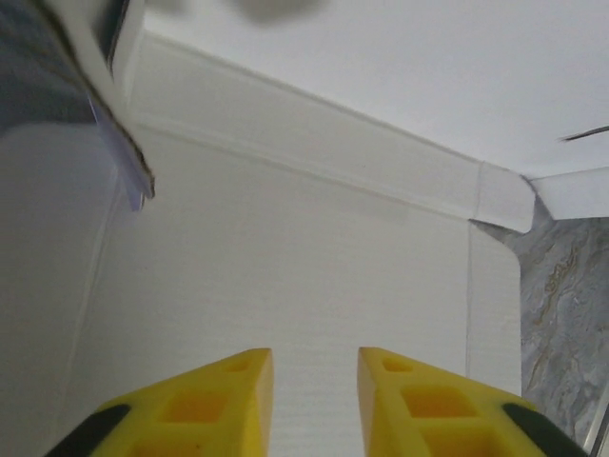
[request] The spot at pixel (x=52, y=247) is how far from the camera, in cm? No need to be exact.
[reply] 13 centimeters.
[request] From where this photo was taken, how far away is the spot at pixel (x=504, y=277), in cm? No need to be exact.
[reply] 23 centimeters.
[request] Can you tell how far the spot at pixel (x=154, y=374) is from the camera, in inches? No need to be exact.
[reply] 5 inches.
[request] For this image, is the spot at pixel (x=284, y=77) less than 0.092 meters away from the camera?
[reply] No.
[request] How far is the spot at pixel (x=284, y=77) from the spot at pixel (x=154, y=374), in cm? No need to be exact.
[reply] 14 centimeters.
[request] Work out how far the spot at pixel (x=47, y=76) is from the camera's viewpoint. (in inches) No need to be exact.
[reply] 5 inches.
